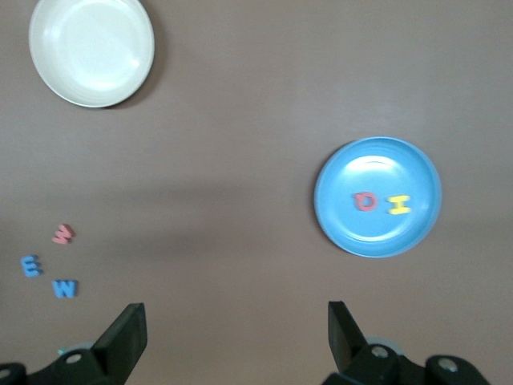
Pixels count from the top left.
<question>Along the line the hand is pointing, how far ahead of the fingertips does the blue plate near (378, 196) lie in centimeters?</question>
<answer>35</answer>
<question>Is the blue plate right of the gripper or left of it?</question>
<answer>right</answer>
